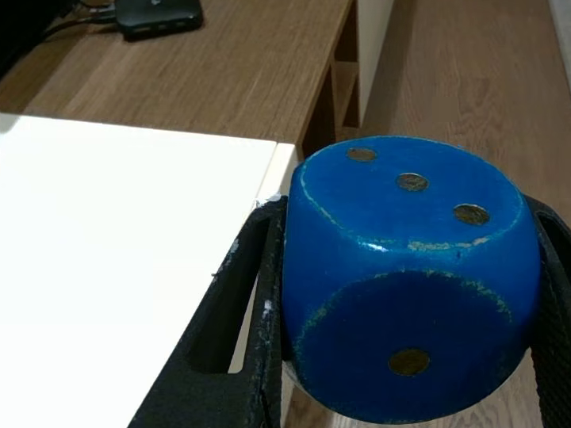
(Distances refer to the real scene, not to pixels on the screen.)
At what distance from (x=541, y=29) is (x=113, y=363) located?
1.377 metres

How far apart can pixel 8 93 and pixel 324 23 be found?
14.76 inches

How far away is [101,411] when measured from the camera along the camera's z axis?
385 millimetres

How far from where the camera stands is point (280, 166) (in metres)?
0.517

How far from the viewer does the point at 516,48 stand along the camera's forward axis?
4.269 ft

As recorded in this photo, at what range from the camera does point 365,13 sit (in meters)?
0.857

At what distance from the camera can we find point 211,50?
0.660 m

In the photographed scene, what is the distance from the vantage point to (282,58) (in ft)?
2.101

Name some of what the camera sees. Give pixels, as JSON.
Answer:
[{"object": "blue dice", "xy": [408, 278]}]

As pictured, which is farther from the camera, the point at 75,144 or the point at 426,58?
the point at 426,58

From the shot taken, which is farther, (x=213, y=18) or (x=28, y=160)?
(x=213, y=18)

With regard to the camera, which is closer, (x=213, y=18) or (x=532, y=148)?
(x=213, y=18)

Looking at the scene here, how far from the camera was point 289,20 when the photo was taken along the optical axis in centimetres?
69.5

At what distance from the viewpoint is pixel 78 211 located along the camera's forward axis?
501mm

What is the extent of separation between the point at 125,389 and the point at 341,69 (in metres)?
0.614

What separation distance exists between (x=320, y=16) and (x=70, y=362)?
51.1 centimetres

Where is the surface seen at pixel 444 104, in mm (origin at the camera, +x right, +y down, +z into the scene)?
(368, -256, 1192)

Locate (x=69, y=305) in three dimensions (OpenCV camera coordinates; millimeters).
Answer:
(-171, 74, 442)
